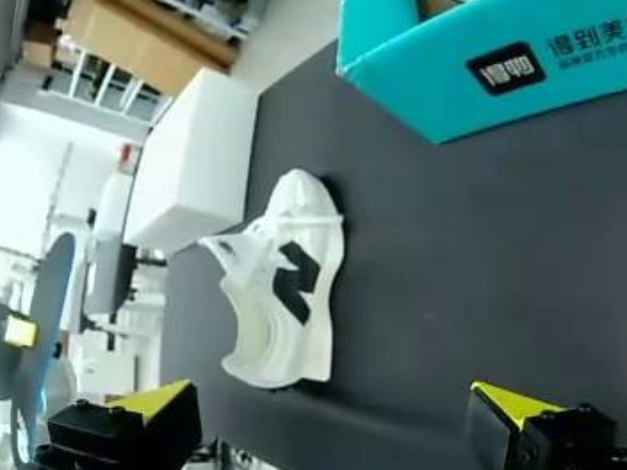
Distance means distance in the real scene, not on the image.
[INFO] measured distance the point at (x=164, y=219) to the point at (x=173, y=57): 3073 mm
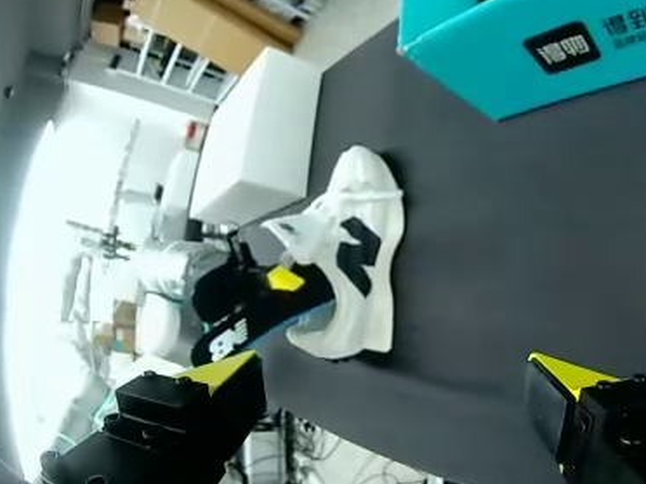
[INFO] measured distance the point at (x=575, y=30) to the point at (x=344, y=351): 414 mm
